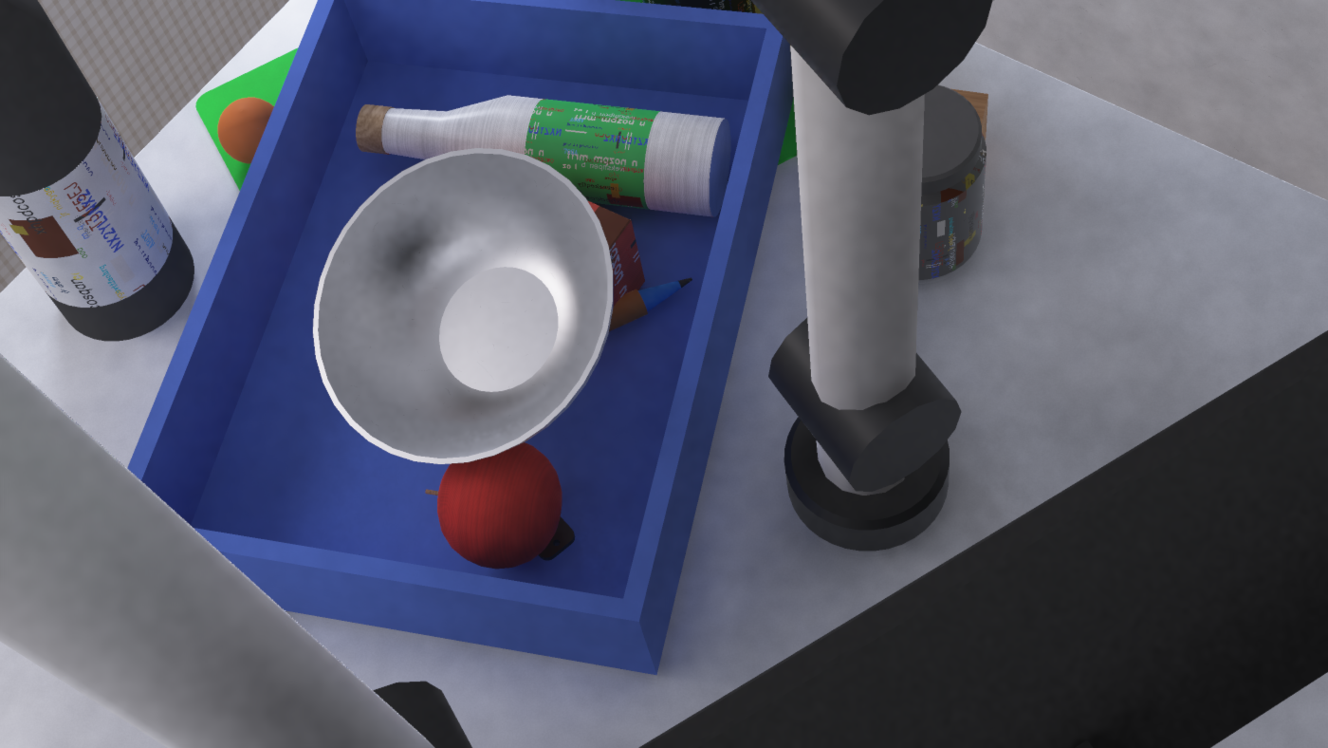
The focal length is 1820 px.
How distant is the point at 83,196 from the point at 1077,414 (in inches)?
22.66

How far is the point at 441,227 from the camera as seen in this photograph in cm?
103.2

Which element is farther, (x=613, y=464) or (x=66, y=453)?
(x=613, y=464)

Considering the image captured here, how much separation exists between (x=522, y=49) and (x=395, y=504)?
0.317 m

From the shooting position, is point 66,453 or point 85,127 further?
point 85,127

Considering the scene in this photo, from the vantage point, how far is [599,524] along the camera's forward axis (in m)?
1.028

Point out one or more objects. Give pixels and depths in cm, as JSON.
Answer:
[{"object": "bowl", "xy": [464, 306], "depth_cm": 103.4}, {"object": "bottle", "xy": [575, 146], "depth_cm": 109.4}]

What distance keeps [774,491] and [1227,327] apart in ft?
0.917

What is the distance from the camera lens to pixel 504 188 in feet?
3.323

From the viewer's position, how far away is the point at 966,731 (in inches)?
22.40

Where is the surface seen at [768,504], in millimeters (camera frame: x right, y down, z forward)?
(59, 74, 1027)

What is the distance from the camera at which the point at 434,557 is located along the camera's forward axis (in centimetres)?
102.9

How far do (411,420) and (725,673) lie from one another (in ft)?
0.724

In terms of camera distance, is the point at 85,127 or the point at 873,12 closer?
the point at 873,12

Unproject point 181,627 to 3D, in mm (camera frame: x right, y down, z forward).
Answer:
(-139, 73, 526)

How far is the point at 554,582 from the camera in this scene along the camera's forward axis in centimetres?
101.3

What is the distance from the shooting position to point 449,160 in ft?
3.292

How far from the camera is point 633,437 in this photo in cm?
105.4
